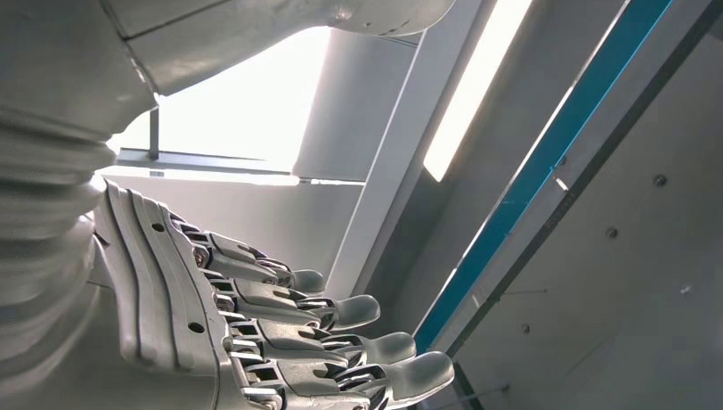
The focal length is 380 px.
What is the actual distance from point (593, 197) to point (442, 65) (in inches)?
45.86

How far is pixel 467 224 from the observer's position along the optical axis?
2.39 meters

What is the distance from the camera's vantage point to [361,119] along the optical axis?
7.749ft

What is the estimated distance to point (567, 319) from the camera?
67.84 inches

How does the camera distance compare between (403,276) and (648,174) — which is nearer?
(648,174)

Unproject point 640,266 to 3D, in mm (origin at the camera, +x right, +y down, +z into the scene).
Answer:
(1081, 240, 1455)

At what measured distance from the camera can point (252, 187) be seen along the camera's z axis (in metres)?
2.40

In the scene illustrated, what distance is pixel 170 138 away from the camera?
2.20 metres

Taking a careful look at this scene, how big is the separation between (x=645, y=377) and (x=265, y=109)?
2.25m

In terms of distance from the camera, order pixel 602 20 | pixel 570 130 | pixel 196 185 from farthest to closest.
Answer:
pixel 196 185, pixel 602 20, pixel 570 130

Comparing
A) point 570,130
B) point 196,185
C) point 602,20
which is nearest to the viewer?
point 570,130

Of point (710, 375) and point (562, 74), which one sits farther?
point (562, 74)

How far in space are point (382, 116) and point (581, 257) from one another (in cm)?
135.3

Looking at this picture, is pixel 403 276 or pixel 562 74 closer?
pixel 562 74

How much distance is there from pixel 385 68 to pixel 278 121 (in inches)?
28.22

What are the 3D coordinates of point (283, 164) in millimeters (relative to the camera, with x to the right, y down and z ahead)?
(-503, -261, 2495)

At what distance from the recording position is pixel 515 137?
2.05 metres

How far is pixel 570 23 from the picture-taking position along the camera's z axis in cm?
176.2

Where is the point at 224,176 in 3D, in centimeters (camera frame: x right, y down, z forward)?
(-80.5, -16.5, 227.2)

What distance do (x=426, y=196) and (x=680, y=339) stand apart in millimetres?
1503

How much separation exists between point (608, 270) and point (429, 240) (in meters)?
1.28

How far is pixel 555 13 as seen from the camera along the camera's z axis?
71.39 inches

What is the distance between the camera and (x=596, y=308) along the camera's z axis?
161.1cm
